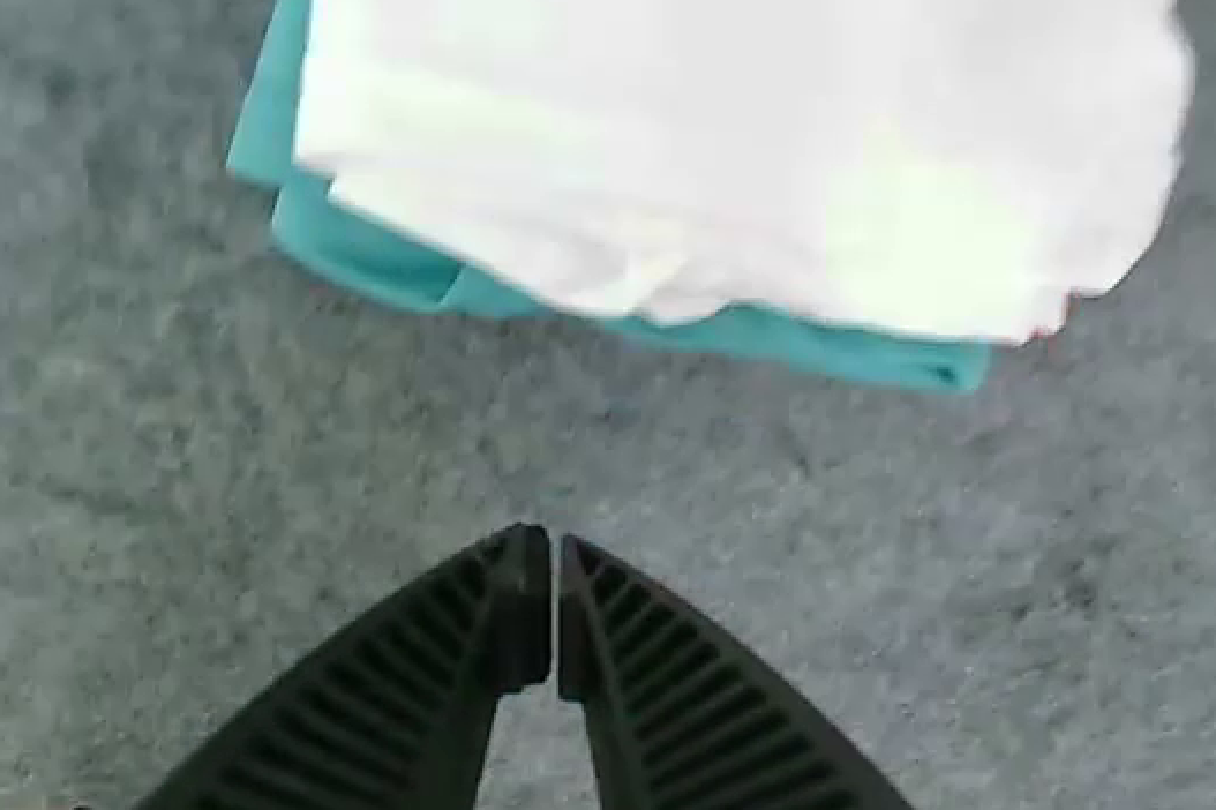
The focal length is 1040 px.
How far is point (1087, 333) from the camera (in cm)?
25.6
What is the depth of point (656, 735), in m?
0.096
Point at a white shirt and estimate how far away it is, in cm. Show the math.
Location: (767, 68)
Endpoints: (241, 113), (1184, 113)
Size in the image = 1184 - 241 = 943 px
Physical size: about 15.8 cm
Depth = focal length * physical size / size in the image = 1040 * 15.8 / 943 = 17.4 cm
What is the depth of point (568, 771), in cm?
27.6
